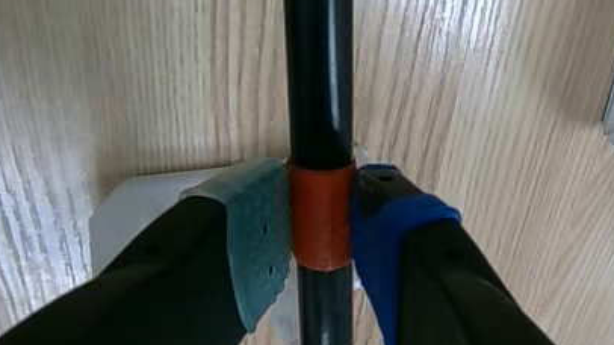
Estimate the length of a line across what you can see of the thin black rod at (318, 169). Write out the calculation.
Actual size ≈ 1.1 cm
Edge pixels: (289, 169), (351, 169)
Size in the image = 351 - 289 = 62 px
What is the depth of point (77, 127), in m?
0.160
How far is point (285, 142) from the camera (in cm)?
18.8
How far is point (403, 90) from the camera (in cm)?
19.2
